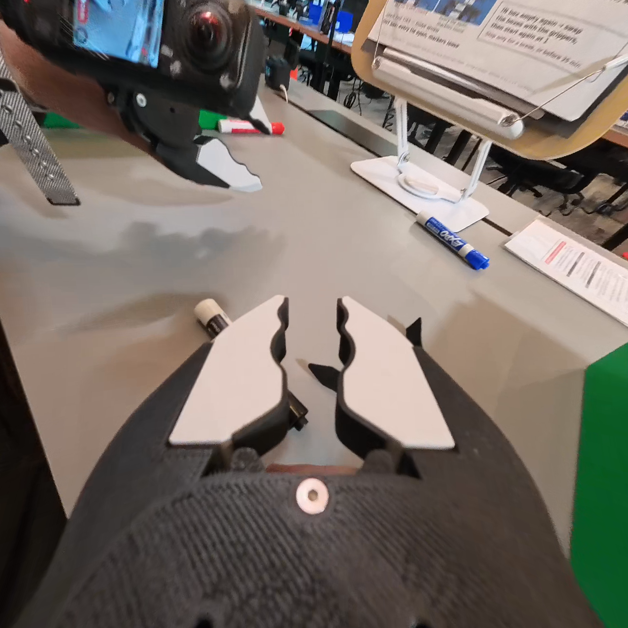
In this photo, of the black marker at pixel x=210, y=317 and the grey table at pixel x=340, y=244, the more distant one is the grey table.
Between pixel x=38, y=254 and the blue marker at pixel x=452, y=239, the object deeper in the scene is the blue marker at pixel x=452, y=239.
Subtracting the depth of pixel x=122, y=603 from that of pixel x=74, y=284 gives 7 inches.
